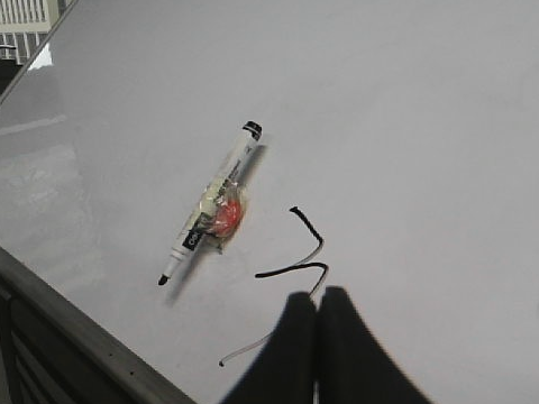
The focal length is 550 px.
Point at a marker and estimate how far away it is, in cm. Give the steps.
Position in the image: (230, 171)
Edge pixels: (160, 284), (257, 125)
Size in pixels = √((257 − 160)² + (284 − 125)²) = 186 px
Actual size ≈ 14.3 cm
Distance from the camera = focal length × actual size ÷ size in pixels = 550 × 14.3 ÷ 186 = 42.3 cm
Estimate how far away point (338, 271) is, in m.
0.344
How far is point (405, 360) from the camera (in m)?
0.292
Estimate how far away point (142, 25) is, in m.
0.695
